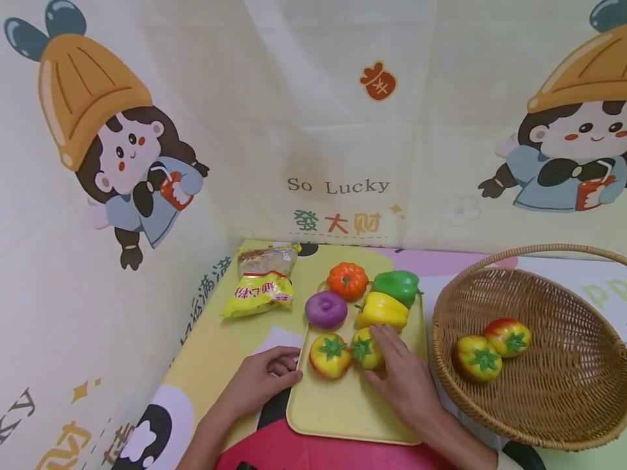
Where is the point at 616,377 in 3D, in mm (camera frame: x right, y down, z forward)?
(410, 216, 355)

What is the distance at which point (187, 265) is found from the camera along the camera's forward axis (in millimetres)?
707

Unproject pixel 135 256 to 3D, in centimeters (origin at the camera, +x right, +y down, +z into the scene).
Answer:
(-27.7, 3.9, 52.4)

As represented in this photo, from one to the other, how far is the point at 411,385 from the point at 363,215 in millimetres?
390

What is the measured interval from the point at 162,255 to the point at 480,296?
59.5 cm

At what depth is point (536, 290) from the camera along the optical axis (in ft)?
1.568

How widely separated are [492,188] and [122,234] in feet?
2.115

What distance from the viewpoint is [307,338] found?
1.825 ft

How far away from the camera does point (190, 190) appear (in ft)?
2.197

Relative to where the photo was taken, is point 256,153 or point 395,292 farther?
point 256,153

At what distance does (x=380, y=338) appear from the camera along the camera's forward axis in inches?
17.68

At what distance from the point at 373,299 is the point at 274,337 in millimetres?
196

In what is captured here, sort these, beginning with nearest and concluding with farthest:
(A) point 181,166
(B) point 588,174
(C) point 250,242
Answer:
(B) point 588,174 < (A) point 181,166 < (C) point 250,242

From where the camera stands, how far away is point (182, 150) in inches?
24.36

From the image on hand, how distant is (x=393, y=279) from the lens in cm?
55.7

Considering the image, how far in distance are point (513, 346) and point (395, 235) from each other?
1.118 ft

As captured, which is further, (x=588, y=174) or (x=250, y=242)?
(x=250, y=242)

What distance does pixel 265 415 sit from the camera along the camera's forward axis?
0.482 metres

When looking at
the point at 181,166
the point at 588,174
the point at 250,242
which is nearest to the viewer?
the point at 588,174

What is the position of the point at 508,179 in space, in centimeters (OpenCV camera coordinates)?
(37.2, -11.8, 53.2)

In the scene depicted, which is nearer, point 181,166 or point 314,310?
point 314,310

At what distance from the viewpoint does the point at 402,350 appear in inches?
16.62

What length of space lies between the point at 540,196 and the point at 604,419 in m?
0.401
